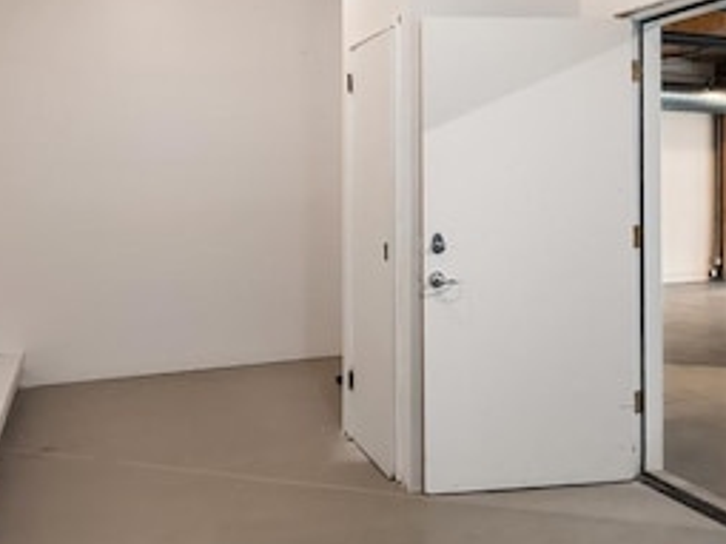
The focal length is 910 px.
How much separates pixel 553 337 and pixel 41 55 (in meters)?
3.98

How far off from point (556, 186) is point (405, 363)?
0.95 m

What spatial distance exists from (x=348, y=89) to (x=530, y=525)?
2267 mm

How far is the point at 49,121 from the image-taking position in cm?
614

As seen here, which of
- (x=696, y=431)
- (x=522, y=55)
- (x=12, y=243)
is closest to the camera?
(x=522, y=55)

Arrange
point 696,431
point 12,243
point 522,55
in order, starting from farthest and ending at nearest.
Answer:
point 12,243
point 696,431
point 522,55

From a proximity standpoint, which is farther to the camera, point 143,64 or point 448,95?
point 143,64

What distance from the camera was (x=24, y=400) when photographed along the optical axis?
583 cm

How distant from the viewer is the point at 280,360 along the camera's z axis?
6540 millimetres

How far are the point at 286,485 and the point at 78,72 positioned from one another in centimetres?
338

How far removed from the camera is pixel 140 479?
4.16 metres

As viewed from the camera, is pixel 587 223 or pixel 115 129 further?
pixel 115 129

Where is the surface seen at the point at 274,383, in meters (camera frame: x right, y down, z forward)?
(-0.49, 0.66, 5.89)

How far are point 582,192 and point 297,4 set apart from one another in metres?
3.51

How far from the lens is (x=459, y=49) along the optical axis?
11.6ft

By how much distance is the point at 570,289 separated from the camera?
3.61m

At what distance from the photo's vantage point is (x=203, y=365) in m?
6.44

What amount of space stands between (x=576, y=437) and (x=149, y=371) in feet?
11.4

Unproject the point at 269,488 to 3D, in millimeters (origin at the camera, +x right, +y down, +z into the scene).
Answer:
(-341, 862, 3922)

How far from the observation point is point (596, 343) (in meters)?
3.62

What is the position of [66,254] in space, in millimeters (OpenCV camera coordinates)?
(-1755, -129, 6205)

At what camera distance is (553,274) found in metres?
3.60

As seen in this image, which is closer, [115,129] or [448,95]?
[448,95]
